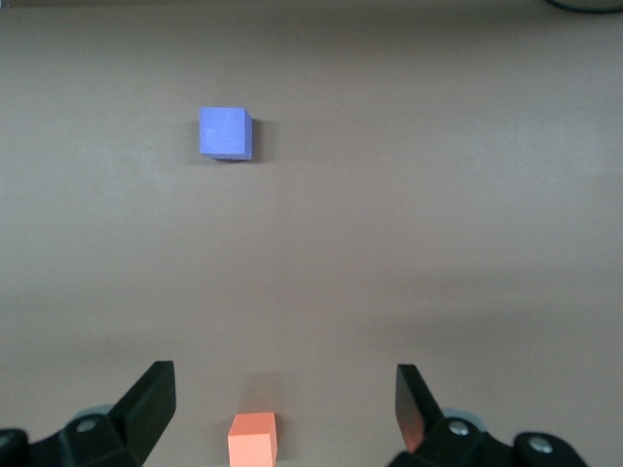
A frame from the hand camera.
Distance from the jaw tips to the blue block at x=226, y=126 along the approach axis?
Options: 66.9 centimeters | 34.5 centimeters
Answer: 34.5 centimeters
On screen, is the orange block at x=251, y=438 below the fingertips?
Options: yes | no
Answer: yes
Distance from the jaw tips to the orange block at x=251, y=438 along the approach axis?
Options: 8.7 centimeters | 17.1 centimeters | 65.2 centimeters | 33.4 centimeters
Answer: 33.4 centimeters
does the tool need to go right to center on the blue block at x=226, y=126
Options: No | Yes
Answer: No
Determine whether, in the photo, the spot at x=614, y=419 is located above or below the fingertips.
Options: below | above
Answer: below
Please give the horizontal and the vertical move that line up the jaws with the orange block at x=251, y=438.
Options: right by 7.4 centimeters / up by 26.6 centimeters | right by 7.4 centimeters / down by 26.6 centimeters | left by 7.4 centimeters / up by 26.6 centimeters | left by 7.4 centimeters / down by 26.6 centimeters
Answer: left by 7.4 centimeters / down by 26.6 centimeters
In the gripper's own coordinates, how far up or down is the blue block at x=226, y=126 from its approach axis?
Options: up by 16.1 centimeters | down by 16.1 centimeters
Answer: up by 16.1 centimeters
